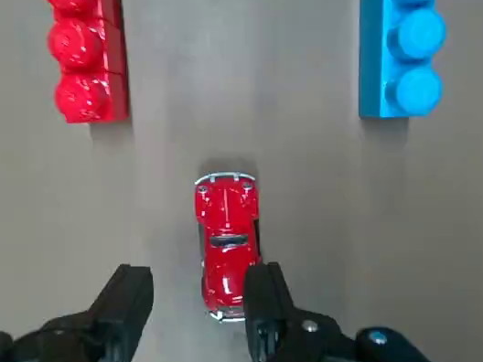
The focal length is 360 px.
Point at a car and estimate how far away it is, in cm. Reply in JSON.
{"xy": [225, 196], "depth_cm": 23.9}
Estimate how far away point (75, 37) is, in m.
0.20
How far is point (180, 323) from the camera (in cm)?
29.0
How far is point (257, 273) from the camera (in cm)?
13.3
